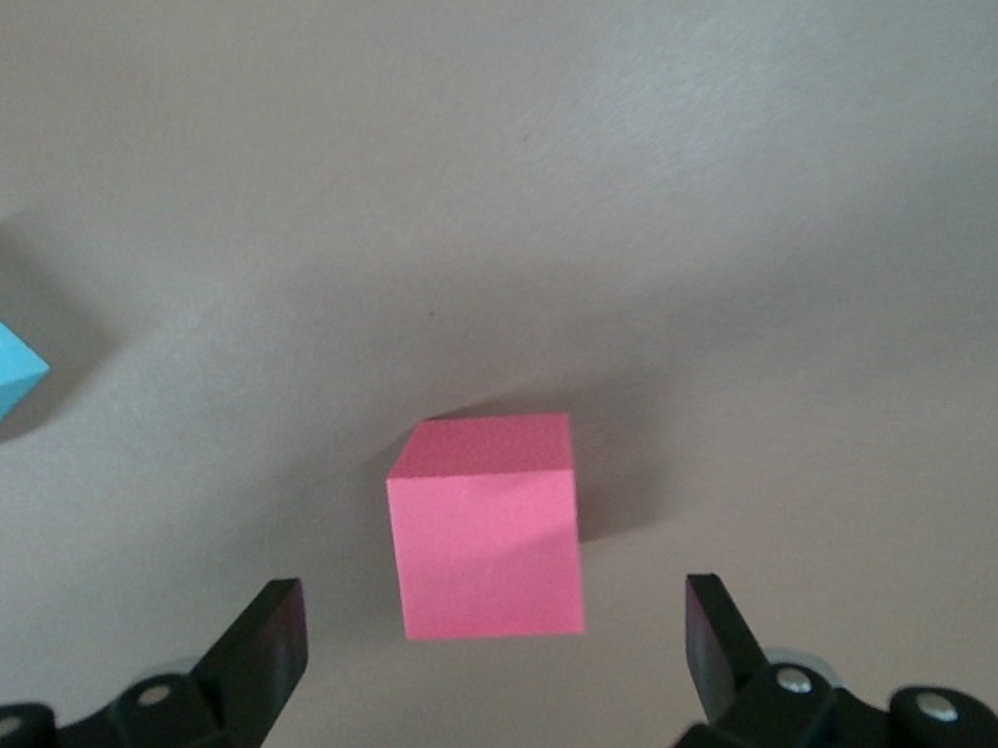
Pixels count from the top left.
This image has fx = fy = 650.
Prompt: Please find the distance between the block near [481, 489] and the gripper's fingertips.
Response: 5 cm

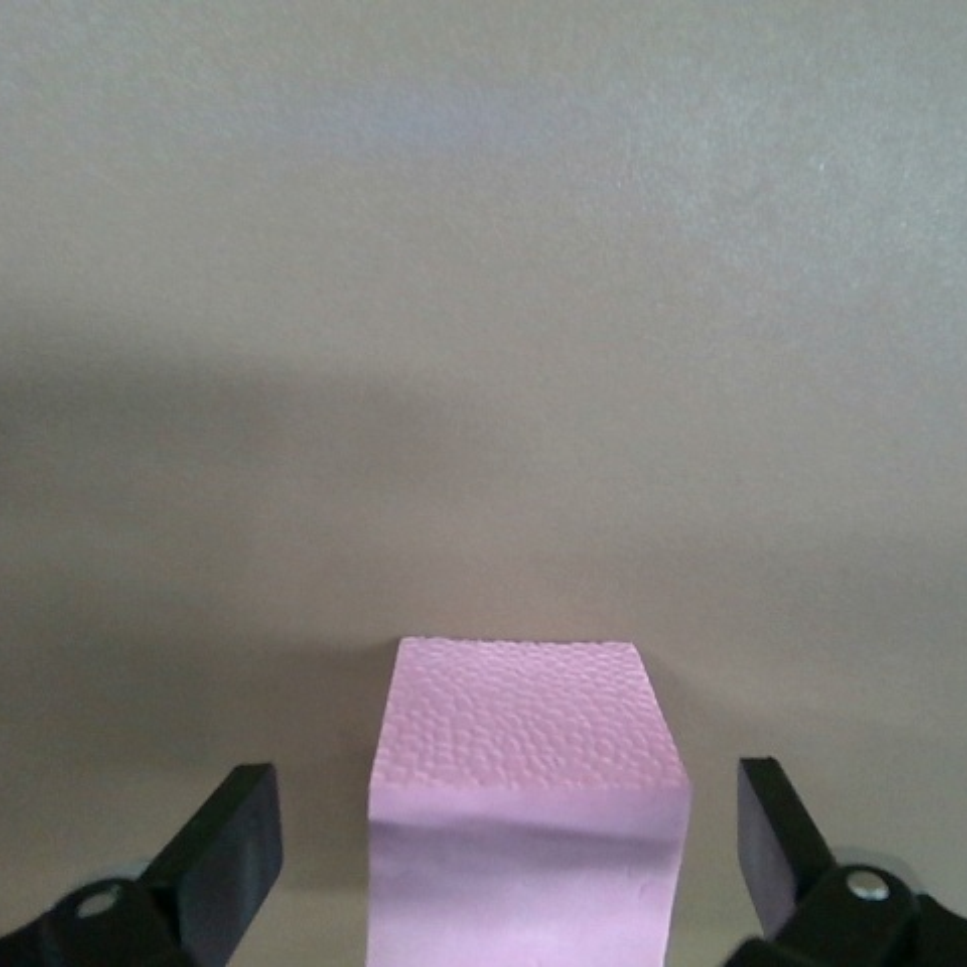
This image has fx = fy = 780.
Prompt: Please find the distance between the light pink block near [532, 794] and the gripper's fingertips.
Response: 3 cm

